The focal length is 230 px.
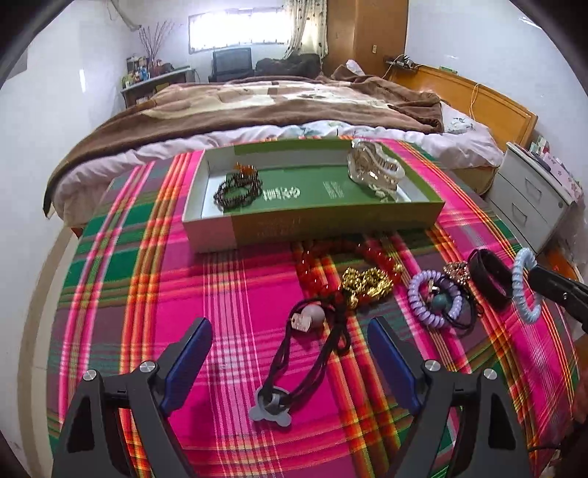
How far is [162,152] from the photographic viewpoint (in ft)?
1.462

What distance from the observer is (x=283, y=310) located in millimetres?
149

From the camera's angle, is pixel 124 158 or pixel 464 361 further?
pixel 124 158

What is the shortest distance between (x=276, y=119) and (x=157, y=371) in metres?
0.650

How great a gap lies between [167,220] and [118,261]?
0.067 m

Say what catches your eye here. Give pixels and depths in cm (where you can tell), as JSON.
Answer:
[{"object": "green box", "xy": [331, 221], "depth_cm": 17.7}, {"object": "gold chain", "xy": [366, 285]}, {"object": "counter", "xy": [239, 294], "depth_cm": 15.6}, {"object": "dark bead bracelet", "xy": [239, 189]}, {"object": "black cord necklace", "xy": [312, 353]}]

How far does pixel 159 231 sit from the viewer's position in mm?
196

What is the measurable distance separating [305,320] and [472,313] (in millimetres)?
147

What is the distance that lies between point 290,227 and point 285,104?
0.743 metres

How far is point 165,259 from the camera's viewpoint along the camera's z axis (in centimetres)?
17.4

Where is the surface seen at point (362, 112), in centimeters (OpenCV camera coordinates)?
(28.5, -58.3, 74.0)

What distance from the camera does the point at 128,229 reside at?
0.198 meters

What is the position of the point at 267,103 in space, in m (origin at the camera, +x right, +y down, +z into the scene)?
(-0.090, -0.577, 0.703)

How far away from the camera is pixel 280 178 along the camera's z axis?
0.833 feet

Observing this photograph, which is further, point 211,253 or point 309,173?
point 309,173

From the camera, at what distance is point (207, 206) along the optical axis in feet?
0.712

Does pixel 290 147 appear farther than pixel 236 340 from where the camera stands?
Yes

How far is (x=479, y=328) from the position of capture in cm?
13.4
